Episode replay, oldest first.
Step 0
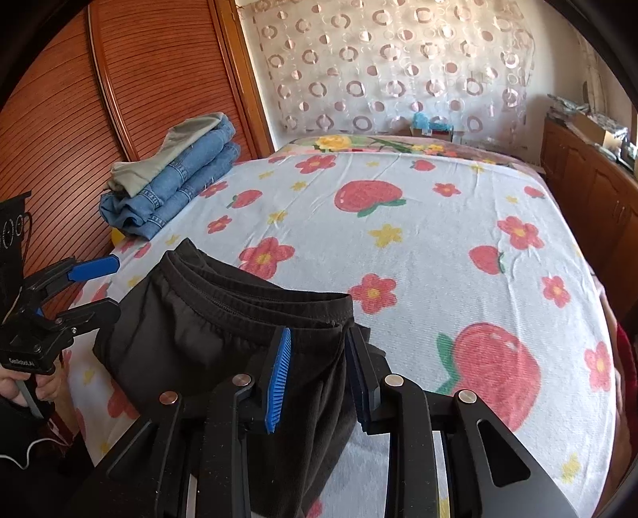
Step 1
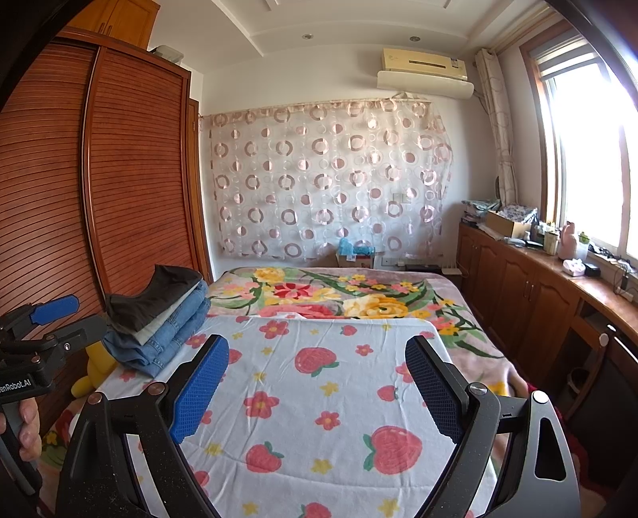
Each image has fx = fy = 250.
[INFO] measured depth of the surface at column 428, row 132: 185.4 cm
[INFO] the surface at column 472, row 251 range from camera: 188.6 cm
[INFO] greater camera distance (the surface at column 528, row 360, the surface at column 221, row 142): the surface at column 221, row 142
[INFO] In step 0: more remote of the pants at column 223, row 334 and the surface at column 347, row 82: the surface at column 347, row 82
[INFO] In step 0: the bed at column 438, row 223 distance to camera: 21.4 cm
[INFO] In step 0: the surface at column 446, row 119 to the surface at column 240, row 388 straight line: 221.1 cm
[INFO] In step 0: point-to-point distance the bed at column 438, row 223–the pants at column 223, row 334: 20.2 cm
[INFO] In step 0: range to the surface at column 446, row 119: 154.7 cm
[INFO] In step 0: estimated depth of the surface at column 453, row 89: 134.0 cm
